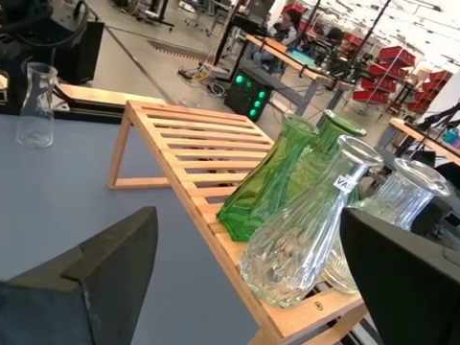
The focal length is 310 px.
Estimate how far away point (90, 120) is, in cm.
71.0
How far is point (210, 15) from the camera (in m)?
5.04
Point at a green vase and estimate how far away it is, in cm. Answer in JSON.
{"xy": [257, 199], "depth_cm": 31.0}
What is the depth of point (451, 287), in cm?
6.4
